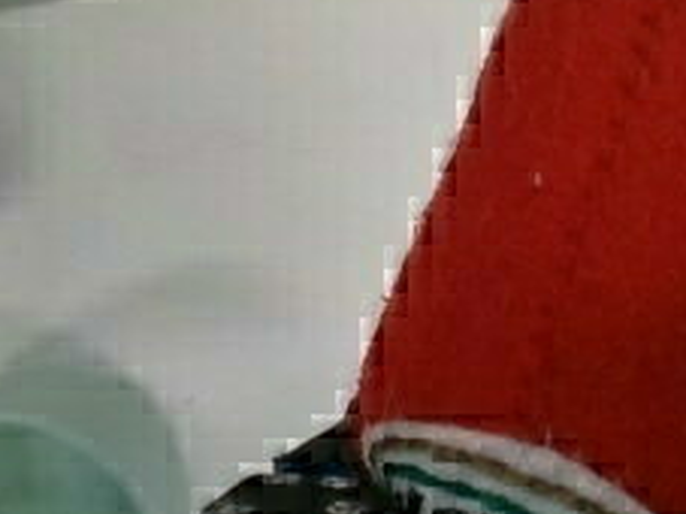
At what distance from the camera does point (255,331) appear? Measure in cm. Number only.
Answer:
36.9
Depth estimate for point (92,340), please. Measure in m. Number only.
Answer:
0.370
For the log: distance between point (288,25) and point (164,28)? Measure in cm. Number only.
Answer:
5.1
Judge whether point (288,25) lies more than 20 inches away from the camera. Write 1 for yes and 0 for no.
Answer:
0
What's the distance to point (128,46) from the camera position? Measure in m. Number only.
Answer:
0.385
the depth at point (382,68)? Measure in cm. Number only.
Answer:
38.3
